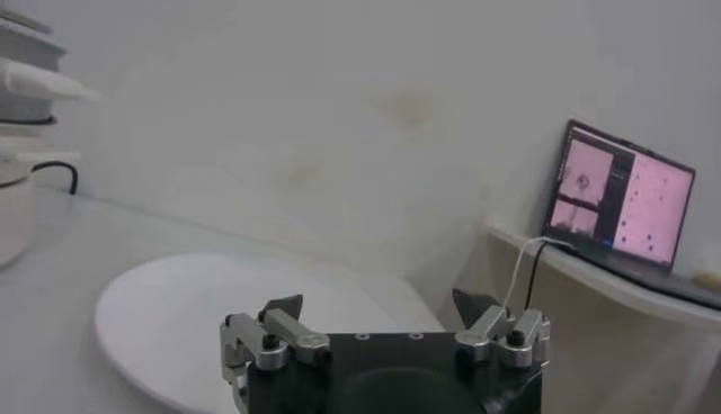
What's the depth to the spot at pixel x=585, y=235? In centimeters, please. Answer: That's 78 centimeters.
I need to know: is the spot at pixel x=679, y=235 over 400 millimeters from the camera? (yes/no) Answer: yes
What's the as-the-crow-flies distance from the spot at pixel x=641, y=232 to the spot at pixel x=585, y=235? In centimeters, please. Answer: Close to 15 centimeters.
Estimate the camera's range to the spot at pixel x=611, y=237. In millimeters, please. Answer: 795 millimeters or so.
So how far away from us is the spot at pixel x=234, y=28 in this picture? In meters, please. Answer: I'd estimate 0.63 meters.
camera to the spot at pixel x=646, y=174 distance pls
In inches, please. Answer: Looks like 32 inches.
